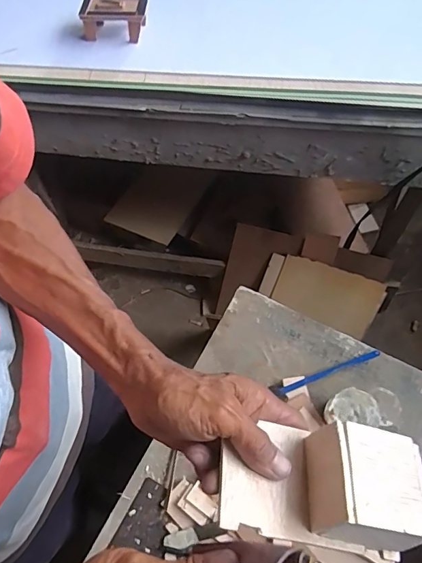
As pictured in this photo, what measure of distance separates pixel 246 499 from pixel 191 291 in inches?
43.83

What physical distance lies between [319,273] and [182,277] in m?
0.425

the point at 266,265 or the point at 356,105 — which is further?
the point at 266,265

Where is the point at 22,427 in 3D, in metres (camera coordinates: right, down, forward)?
(-0.157, 0.122, 0.345)

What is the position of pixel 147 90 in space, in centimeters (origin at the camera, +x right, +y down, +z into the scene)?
(-10.9, -32.1, 74.2)

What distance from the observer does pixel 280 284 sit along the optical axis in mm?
1191

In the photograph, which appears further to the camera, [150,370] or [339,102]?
[339,102]

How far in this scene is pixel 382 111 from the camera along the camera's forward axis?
0.744 meters

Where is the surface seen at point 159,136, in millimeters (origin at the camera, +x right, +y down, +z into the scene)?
(-100, -273, 830)

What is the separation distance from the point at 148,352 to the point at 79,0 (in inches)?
68.81

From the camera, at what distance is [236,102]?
0.747 metres

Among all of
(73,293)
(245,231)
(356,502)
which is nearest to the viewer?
(356,502)

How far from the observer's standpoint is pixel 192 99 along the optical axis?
0.746m

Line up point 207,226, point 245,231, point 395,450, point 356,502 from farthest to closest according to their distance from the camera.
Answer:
1. point 207,226
2. point 245,231
3. point 395,450
4. point 356,502

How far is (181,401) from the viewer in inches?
10.68

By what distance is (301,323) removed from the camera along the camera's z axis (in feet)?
2.375

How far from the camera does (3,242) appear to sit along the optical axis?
1.048ft

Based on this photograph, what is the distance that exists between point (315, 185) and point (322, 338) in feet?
2.891

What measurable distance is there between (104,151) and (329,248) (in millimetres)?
605

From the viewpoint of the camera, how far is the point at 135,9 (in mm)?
746

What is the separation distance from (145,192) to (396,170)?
0.800 m

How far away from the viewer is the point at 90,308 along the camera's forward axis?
31.3 centimetres
